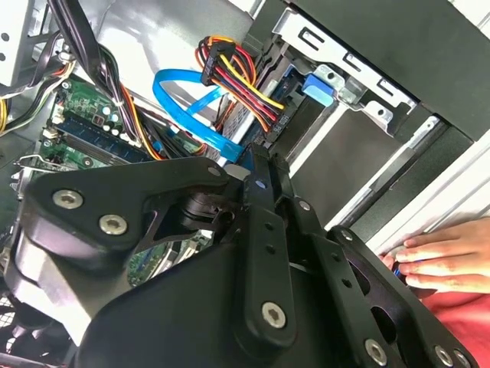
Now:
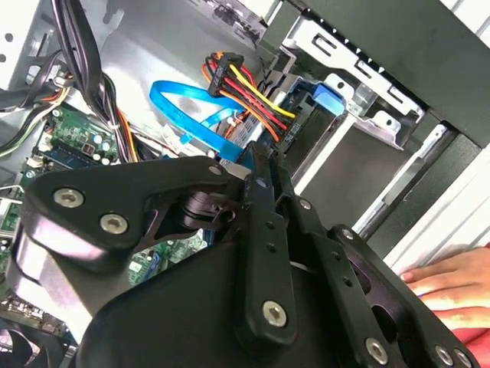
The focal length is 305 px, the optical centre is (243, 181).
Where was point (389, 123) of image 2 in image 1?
[381, 112]
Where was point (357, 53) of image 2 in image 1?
[345, 47]
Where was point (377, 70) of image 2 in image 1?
[366, 63]
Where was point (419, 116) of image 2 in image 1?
[410, 107]
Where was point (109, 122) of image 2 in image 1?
[114, 99]
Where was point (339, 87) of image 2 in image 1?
[329, 77]
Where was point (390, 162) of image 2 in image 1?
[385, 144]
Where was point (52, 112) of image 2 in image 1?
[61, 84]
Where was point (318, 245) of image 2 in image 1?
on the gripper
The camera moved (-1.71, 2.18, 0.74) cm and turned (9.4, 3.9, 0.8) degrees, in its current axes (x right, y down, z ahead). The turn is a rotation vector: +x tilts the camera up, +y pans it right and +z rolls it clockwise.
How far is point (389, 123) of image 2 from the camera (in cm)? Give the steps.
In image 1: (381, 112)
Lens distortion: small
With the camera's turn undone = (381, 112) rotated by (-9.4, -3.9, -0.8) degrees = (353, 163)
Disparity in y = 163 − 123 = 40 px
Pixels from centre = 163 − 181 = -18 px
Depth = (focal length × move down − pixels from centre × move ahead) ÷ disparity = (305 × 2.18 − (-18) × 0.74) ÷ 40 = (664.9 − (-13.32)) ÷ 40 = 678.22 ÷ 40 = 17.0 cm
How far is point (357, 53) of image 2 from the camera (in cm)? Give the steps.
In image 1: (345, 47)
Lens distortion: small
With the camera's turn undone = (345, 47) rotated by (-9.4, -3.9, -0.8) degrees = (316, 104)
Disparity in y = 104 − 53 = 51 px
Pixels from centre = 104 − 181 = -77 px
Depth = (focal length × move down − pixels from centre × move ahead) ÷ disparity = (305 × 2.18 − (-77) × 0.74) ÷ 51 = (664.9 − (-56.98)) ÷ 51 = 721.88 ÷ 51 = 14.2 cm
